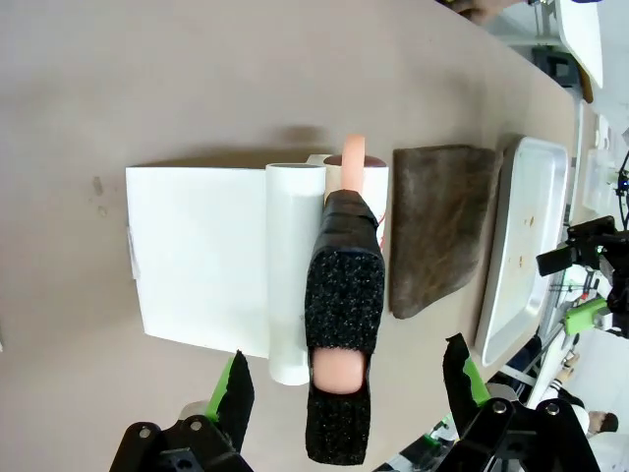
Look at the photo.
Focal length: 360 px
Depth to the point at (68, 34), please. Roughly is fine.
approximately 134 millimeters
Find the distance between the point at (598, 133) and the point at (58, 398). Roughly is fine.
approximately 2247 millimeters
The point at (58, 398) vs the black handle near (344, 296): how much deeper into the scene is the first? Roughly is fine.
approximately 84 millimeters
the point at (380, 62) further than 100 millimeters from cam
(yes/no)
yes
